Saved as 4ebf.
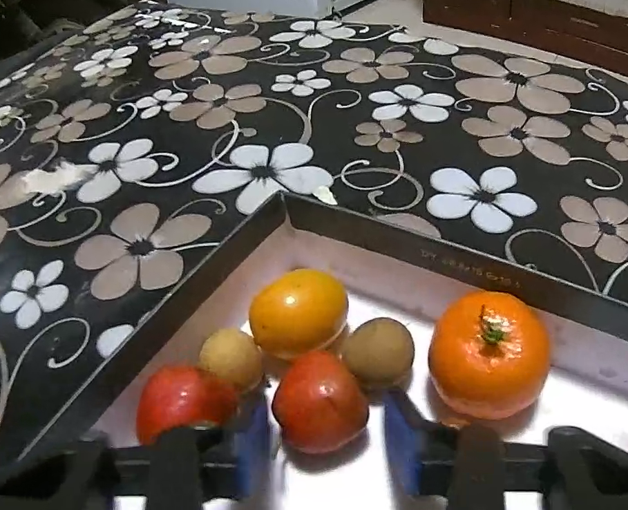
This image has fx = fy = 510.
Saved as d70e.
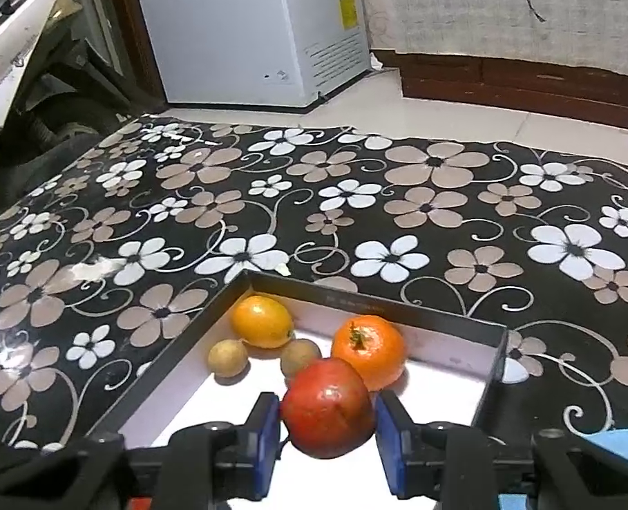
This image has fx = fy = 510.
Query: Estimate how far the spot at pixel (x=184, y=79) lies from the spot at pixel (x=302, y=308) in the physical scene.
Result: About 2.121 m.
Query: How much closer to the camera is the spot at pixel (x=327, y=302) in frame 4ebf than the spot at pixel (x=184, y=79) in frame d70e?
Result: 2.008 m.
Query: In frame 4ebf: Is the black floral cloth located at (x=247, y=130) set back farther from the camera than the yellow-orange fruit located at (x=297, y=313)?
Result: Yes.
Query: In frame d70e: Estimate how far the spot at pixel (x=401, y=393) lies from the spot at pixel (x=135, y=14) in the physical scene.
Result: About 2.314 m.
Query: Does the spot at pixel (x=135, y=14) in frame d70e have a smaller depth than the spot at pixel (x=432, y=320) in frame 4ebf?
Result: No.
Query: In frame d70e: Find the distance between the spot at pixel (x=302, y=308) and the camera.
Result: About 0.325 m.
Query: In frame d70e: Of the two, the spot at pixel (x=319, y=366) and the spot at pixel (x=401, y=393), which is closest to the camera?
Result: The spot at pixel (x=319, y=366).
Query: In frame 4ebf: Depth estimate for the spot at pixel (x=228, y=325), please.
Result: About 0.196 m.
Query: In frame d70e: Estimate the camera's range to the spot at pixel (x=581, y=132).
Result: About 1.495 m.
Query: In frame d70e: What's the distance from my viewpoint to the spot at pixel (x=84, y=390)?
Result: About 0.331 m.
